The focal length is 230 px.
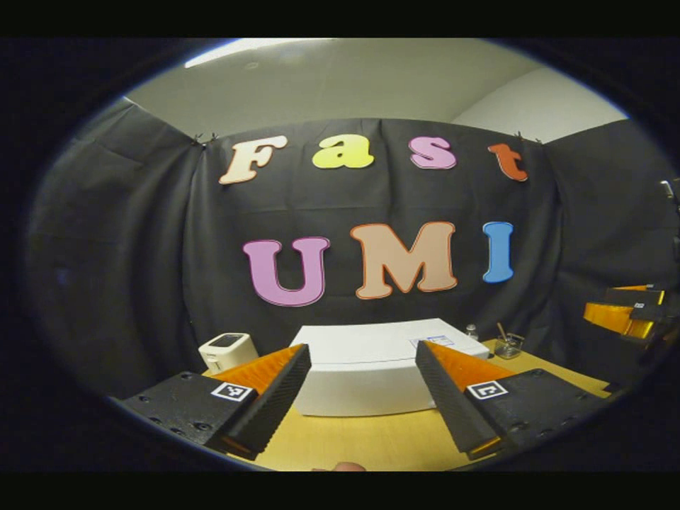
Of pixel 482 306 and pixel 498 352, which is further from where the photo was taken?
pixel 482 306

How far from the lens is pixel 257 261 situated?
2.492 ft

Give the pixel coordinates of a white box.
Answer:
[367, 368]

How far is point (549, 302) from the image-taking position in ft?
2.29

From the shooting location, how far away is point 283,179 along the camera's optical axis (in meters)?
0.78

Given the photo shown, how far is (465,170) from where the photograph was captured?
30.52 inches

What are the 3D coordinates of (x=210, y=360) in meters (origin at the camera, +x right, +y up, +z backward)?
(-0.414, -0.366, -0.546)

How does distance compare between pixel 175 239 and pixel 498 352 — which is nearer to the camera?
pixel 498 352

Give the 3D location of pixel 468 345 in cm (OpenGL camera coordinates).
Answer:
(28.4, -23.1, -41.0)

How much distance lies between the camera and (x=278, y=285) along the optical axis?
0.75 m

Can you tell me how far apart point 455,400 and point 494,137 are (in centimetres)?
127.0

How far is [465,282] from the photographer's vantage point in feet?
2.45

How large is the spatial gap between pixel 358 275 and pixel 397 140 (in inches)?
24.60

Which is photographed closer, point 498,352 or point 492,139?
point 498,352

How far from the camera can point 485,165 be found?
0.78m

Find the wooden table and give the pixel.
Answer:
(360, 439)

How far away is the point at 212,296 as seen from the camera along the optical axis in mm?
755

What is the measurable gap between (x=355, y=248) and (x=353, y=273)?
0.10 meters

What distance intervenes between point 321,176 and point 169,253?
2.253 ft
